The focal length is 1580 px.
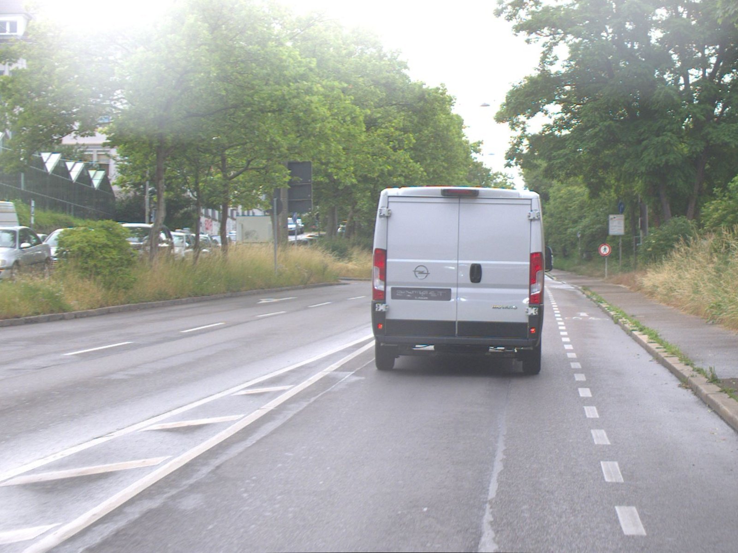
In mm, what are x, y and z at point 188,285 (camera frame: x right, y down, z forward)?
(-4726, 240, 41436)

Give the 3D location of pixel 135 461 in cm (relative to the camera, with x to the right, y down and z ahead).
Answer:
(-157, 124, 1065)

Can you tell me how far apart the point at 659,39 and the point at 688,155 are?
4242mm

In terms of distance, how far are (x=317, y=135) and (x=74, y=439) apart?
38.7 meters

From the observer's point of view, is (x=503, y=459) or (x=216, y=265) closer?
(x=503, y=459)

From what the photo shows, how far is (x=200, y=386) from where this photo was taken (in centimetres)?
1623

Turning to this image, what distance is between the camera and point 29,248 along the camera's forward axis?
3572 centimetres

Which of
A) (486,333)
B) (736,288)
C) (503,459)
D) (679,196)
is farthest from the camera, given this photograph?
(679,196)

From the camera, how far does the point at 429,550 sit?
7823 mm

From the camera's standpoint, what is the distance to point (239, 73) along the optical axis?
4175 centimetres

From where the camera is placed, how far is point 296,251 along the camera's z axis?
5992 cm

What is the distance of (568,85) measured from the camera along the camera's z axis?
5964 cm

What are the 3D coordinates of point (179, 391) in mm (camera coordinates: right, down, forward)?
(-1863, 1123, 15547)

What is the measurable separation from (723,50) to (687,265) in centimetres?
2385

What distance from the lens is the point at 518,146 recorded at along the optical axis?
61539 millimetres

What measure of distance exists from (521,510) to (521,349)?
907cm

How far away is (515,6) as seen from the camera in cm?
6049

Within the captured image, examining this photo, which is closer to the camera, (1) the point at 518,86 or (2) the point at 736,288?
(2) the point at 736,288

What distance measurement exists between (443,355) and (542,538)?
10.7 metres

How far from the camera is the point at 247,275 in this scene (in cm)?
4791

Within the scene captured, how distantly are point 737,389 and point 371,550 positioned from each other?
356 inches

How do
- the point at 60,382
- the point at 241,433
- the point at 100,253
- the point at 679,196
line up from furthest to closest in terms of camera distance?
the point at 679,196 → the point at 100,253 → the point at 60,382 → the point at 241,433

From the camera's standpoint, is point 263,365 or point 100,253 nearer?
point 263,365
